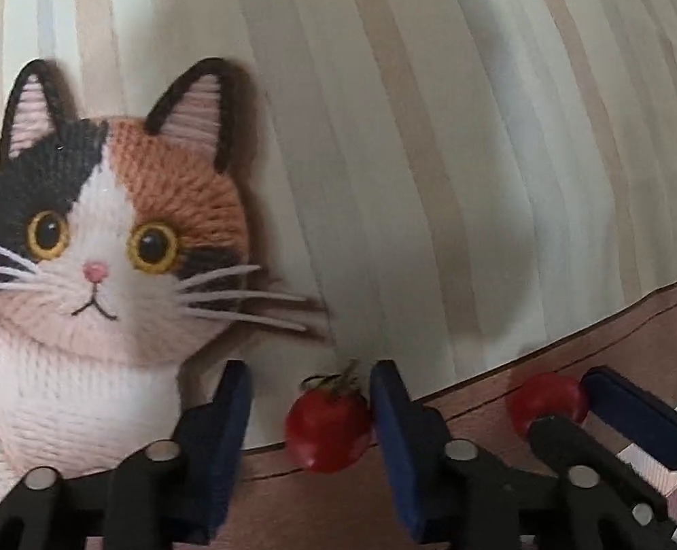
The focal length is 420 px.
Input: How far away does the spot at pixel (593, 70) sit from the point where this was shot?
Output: About 0.108 m.
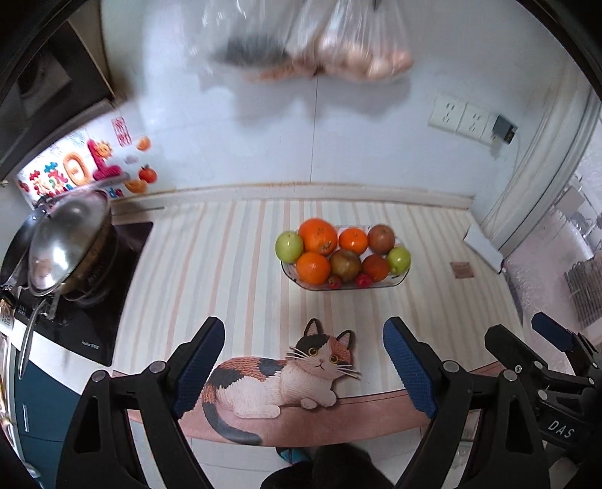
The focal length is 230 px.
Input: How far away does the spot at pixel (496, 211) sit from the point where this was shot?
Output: About 0.525 m.
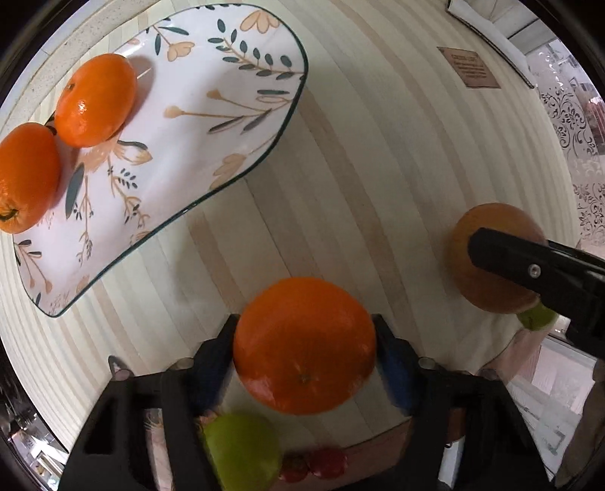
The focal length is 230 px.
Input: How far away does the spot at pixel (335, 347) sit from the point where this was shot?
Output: About 0.080 m.
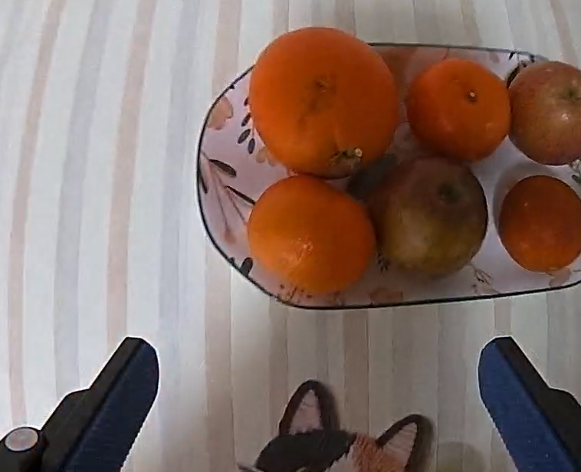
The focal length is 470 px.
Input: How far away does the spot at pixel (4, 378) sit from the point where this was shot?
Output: About 0.270 m.
